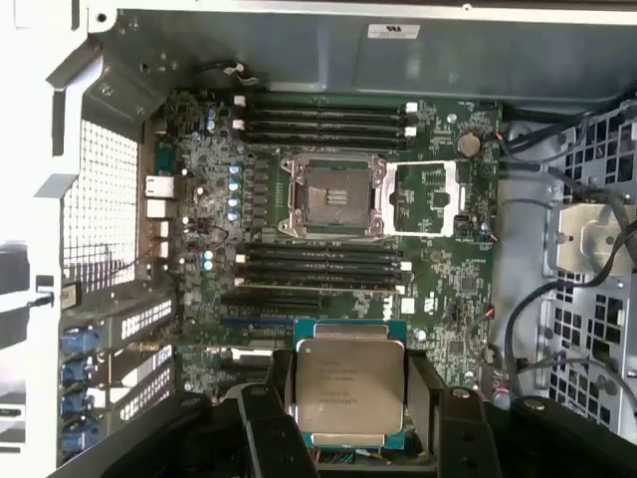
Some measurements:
Input: quick check: the cpu near 350,385 or the spot at 103,398 closer to cam?
[a] the cpu near 350,385
[b] the spot at 103,398
Output: [a]
Input: Need to know how much deeper the spot at 589,74 is than the spot at 66,64.
[a] 14.1 cm
[b] 7.7 cm
[c] 2.3 cm
[d] 4.2 cm
Output: [b]
Input: Please estimate how far the spot at 589,74 lies from the cpu near 350,385.
[a] 19.0 cm
[b] 28.9 cm
[c] 8.2 cm
[d] 12.5 cm
Output: [b]
Input: Let me know the depth of the spot at 564,58.
[a] 18.2 cm
[b] 25.6 cm
Output: [b]
Input: Tell me which of the spot at 160,338 and the spot at 363,399 is more distant from the lens.
[a] the spot at 160,338
[b] the spot at 363,399
Output: [a]
Input: If I drew a straight line from the spot at 160,338 to the spot at 103,398, how long would it be?
[a] 6.7 cm
[b] 4.8 cm
Output: [a]
Input: the camera and the spot at 216,88 less than 60 cm apart?
[a] Yes
[b] No
Output: [a]
